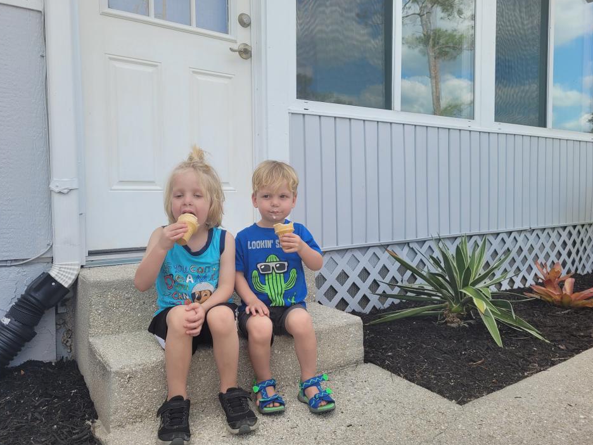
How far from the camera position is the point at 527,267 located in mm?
4910

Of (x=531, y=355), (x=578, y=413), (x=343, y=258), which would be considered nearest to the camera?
(x=578, y=413)

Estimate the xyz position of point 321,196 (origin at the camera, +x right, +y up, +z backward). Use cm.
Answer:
(19, 19, -336)

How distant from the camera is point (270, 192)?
6.64 feet

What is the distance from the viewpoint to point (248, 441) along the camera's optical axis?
1672mm

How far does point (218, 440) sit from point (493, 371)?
1538mm

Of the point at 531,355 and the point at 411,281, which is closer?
the point at 531,355

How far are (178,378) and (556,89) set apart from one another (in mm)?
5527

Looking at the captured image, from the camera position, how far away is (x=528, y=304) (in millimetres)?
3733

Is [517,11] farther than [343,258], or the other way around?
[517,11]

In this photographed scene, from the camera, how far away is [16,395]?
1992 mm

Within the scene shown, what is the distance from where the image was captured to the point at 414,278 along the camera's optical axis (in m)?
4.00

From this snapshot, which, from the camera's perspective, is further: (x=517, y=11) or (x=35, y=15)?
(x=517, y=11)

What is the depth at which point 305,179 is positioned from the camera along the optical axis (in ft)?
10.7

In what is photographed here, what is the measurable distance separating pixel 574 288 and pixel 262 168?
4148 mm

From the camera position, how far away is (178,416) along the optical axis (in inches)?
66.2

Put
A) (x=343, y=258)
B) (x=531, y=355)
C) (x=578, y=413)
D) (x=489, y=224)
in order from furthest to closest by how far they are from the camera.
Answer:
1. (x=489, y=224)
2. (x=343, y=258)
3. (x=531, y=355)
4. (x=578, y=413)

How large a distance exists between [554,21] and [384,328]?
14.7 ft

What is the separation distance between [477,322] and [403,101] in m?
1.99

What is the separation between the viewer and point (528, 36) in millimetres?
4941

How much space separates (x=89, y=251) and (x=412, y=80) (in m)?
3.05

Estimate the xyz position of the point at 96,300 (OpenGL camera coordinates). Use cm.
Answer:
(-94, -37, -209)

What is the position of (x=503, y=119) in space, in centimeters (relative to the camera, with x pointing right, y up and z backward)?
(218, 108, -469)
